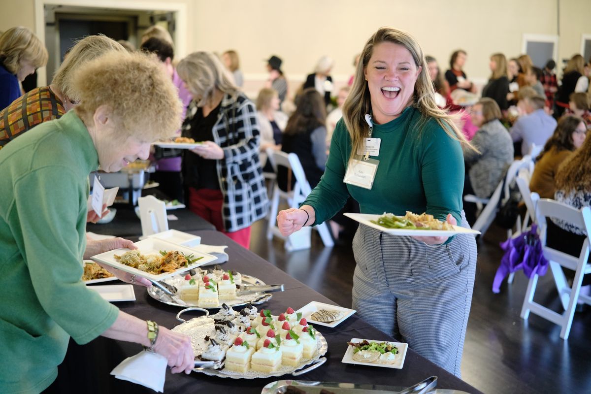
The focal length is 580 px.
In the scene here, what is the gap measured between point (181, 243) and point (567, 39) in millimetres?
12994

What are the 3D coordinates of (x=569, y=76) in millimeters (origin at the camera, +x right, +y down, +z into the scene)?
(4199, -1856, 8875)

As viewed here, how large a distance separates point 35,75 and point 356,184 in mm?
4205

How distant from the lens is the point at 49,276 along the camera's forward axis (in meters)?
1.07

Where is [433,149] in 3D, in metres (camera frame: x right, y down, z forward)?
(0.40, -0.13, 1.66)

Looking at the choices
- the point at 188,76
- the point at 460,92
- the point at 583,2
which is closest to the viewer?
the point at 188,76

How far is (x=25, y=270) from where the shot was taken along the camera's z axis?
1.17 m

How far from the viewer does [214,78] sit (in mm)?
3123

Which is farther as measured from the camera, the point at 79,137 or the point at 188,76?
the point at 188,76

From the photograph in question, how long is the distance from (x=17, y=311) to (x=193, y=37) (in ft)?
27.4

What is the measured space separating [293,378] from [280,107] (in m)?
7.75

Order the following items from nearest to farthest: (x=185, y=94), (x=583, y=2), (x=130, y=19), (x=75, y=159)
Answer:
(x=75, y=159)
(x=185, y=94)
(x=130, y=19)
(x=583, y=2)

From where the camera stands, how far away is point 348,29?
10.6 metres

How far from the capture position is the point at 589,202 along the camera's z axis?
11.2 feet

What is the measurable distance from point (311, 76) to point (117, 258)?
705cm

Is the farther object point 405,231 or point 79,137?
point 405,231

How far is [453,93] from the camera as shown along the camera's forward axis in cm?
751

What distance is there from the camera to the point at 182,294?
189cm

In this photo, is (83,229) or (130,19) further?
(130,19)

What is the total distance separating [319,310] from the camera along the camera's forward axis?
179 centimetres

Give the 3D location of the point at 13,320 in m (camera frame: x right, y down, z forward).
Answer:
(-0.59, 0.26, 1.21)

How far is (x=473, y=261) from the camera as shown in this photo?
1752 millimetres

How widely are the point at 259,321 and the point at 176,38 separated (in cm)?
796
